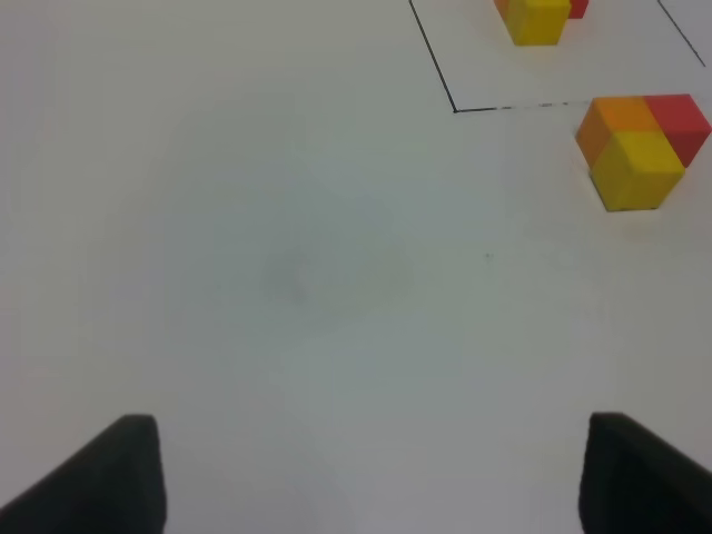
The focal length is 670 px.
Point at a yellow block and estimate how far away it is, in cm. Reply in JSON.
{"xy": [639, 169], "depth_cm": 45.7}
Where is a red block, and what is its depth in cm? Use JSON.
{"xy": [679, 116], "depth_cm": 49.3}
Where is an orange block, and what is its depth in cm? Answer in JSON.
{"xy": [612, 114], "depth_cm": 49.4}
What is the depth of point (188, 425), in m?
0.361
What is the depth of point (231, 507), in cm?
33.7
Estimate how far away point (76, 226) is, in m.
0.436
